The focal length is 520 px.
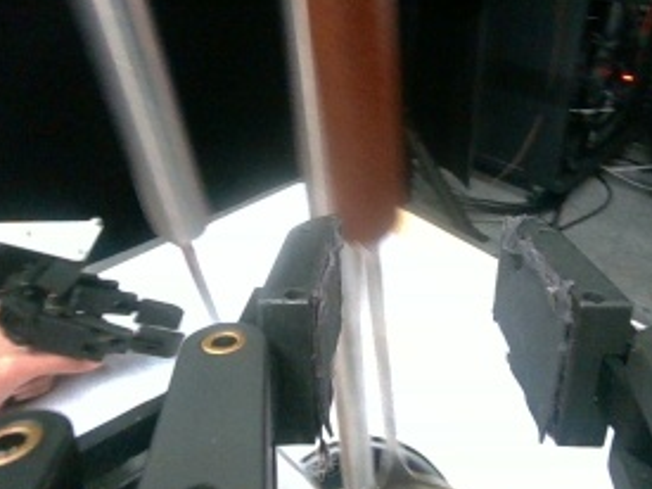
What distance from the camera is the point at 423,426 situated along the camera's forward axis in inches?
15.82

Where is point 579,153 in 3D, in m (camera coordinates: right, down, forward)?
(0.895, -0.322, 1.738)

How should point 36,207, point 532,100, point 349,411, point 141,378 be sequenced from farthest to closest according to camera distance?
point 532,100, point 36,207, point 141,378, point 349,411

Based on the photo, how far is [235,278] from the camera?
572 mm

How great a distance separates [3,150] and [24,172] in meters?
0.067

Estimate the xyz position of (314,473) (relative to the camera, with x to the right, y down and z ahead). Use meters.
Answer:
(-0.008, 0.167, 0.379)

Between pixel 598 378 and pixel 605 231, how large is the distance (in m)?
1.735

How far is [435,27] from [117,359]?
144.0 centimetres

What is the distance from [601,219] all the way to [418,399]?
4.894 ft

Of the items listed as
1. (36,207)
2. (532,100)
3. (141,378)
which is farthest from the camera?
(532,100)

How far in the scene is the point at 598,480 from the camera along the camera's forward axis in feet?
1.146

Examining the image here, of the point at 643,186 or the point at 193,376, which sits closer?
the point at 193,376

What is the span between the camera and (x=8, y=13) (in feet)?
3.618

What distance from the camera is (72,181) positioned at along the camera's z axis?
1352mm

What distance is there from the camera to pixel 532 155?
1.639 m

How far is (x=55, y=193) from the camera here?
4.396 feet

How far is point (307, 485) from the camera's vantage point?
0.373 meters

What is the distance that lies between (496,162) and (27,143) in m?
1.387

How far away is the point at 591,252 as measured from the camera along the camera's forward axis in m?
1.511

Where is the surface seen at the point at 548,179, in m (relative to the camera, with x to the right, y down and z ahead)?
(0.738, -0.216, 1.641)

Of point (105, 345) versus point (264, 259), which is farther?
point (264, 259)

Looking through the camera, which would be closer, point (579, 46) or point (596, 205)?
point (579, 46)

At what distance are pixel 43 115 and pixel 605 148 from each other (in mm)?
1787
